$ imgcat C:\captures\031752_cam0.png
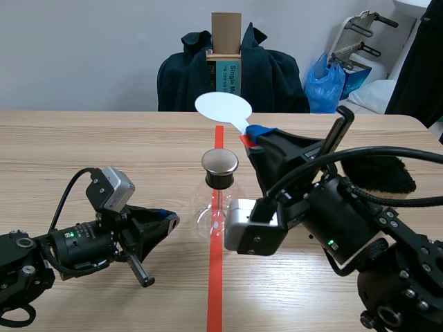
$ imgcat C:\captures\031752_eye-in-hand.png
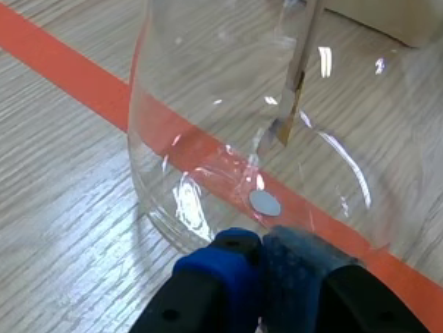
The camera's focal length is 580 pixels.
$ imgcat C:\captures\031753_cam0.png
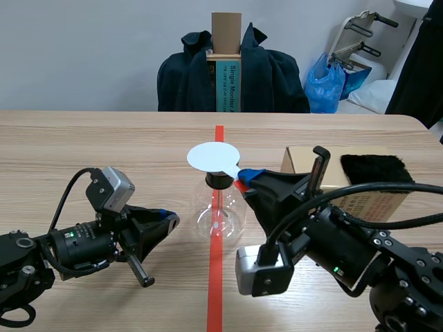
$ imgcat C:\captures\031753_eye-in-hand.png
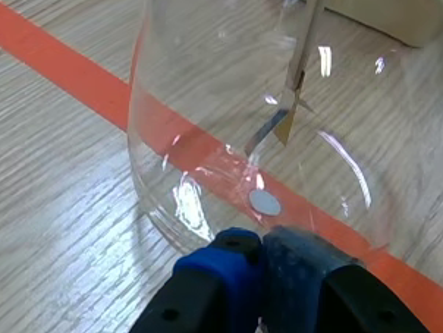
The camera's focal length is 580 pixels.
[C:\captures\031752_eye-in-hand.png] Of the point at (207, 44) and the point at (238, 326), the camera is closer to the point at (238, 326).
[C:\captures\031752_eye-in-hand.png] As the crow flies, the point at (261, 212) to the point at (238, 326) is 8 cm.
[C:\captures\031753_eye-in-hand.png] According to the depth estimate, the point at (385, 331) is 8 cm from the camera.
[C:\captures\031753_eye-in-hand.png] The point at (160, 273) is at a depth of 18 cm.
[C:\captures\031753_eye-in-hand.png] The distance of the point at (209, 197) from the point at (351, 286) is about 10 cm.
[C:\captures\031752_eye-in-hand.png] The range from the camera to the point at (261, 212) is 19 cm.
